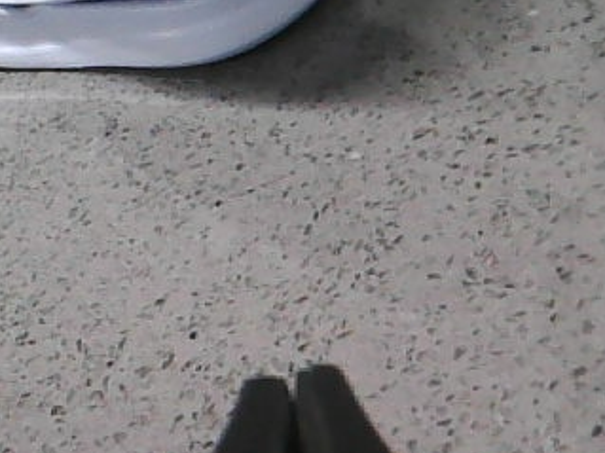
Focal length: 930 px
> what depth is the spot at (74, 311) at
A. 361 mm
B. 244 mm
B
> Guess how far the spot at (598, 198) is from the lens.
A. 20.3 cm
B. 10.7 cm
A
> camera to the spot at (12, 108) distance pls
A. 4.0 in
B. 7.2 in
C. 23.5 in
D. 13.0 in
D
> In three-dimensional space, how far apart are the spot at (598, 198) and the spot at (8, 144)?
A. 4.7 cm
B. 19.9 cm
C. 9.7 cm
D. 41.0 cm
B
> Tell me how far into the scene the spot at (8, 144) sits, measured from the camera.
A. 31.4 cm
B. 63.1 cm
A
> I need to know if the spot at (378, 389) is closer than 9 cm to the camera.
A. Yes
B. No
B
